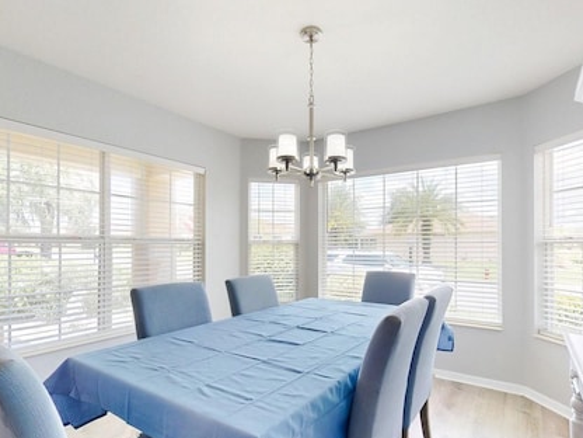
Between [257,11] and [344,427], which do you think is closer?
[344,427]

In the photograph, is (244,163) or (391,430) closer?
(391,430)

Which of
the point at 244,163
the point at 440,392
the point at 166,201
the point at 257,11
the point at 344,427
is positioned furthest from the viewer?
the point at 244,163

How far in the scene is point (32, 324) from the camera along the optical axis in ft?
8.49

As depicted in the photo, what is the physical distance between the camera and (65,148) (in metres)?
2.88

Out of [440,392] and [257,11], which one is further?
[440,392]

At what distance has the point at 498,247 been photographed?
10.6 ft

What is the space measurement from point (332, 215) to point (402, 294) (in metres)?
1.59

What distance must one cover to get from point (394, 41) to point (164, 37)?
1.45m

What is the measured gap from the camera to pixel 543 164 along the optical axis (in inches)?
116

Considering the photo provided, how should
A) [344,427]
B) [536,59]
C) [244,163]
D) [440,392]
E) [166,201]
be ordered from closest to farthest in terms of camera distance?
1. [344,427]
2. [536,59]
3. [440,392]
4. [166,201]
5. [244,163]

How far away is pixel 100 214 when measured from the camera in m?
3.07

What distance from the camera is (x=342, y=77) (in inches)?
113

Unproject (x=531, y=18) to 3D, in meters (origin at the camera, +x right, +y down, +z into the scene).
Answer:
(1.38, -1.13, 2.09)

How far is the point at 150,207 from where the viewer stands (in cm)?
349

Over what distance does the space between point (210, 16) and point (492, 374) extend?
357 cm

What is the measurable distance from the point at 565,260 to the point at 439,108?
1.72 meters

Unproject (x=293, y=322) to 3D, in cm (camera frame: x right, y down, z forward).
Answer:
(2, 67, 223)

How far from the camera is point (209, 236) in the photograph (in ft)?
13.1

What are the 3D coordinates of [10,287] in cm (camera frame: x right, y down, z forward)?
(-194, 48, 250)

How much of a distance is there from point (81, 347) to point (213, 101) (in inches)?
93.6

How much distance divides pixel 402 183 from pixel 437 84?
1130 mm

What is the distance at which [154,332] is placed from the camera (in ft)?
6.76
